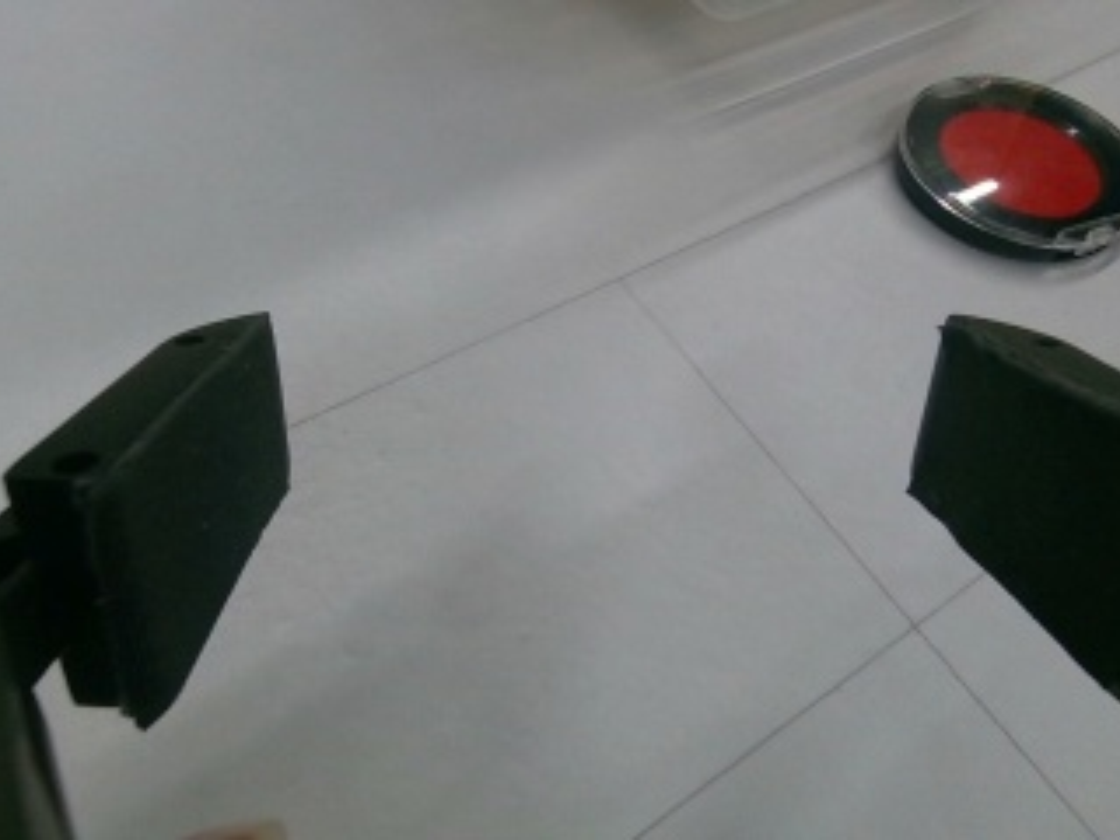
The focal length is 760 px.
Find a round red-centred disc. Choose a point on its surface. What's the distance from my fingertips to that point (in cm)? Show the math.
Where the fingertips would meet: at (586, 387), depth ≈ 10.8 cm
Round red-centred disc: at (1002, 148), depth ≈ 19.4 cm
Forward = object depth - fingertip depth = 19.4 - 10.8 = 8.6 cm
Right of the fingertips ≈ 11.1 cm
Down from the fingertips ≈ -6.5 cm
Straight-line distance = √(forward² + right² + down²) = √(8.6² + 11.1² + (-6.5)²) = 15.5 cm
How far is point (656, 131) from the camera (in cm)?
19.9
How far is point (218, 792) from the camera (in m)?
0.115
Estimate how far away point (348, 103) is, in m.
0.199
